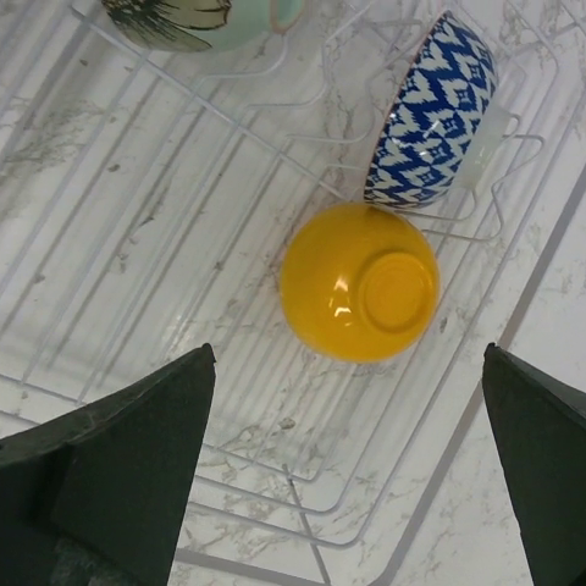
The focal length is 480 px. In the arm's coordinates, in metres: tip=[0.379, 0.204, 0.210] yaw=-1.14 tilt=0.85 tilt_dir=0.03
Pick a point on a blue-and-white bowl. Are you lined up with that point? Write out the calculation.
Blue-and-white bowl: pixel (448, 88)
Spot straight below the gripper: (231, 298)
Gap right in the picture: about 0.085 m
Gap up in the picture: about 0.113 m
Picture right, in the arm's axes = (cos(yaw), sin(yaw)) = (cos(-1.14), sin(-1.14)) = (0.418, -0.909)
Picture up, in the arm's axes = (-sin(yaw), cos(yaw)) = (0.909, 0.418)
Move = gap right * picture right + gap up * picture up = 0.085 * (0.418, -0.909) + 0.113 * (0.909, 0.418) = (0.138, -0.030) m
Target = tip + move = (0.379, 0.204) + (0.138, -0.030) = (0.517, 0.174) m
Length of the move = sqrt(0.138^2 + (-0.030)^2) = 0.141 m
Lined up (within 0.02 m)? 0.141 >= 0.02, so no
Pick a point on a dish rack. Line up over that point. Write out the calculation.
Dish rack: pixel (142, 183)
Spot straight below the gripper: (231, 298)
Gap right in the picture: about -0.053 m
Gap up in the picture: about 0.074 m
Picture right, in the arm's axes = (cos(yaw), sin(yaw)) = (cos(-1.14), sin(-1.14)) = (0.418, -0.909)
Picture up, in the arm's axes = (-sin(yaw), cos(yaw)) = (0.909, 0.418)
Move = gap right * picture right + gap up * picture up = -0.053 * (0.418, -0.909) + 0.074 * (0.909, 0.418) = (0.045, 0.079) m
Target = tip + move = (0.379, 0.204) + (0.045, 0.079) = (0.424, 0.283) m
Length of the move = sqrt(0.045^2 + 0.079^2) = 0.091 m
Lined up before moving (within 0.02 m)? 0.091 >= 0.02, so no
